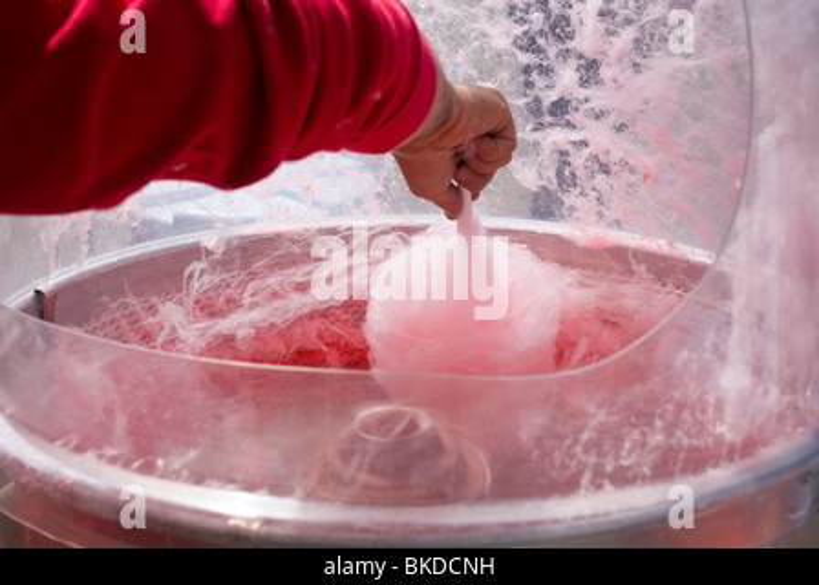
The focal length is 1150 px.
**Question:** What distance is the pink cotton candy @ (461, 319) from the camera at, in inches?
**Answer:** 39.8 inches

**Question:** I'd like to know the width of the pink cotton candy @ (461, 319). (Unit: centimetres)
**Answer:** 17.0 centimetres

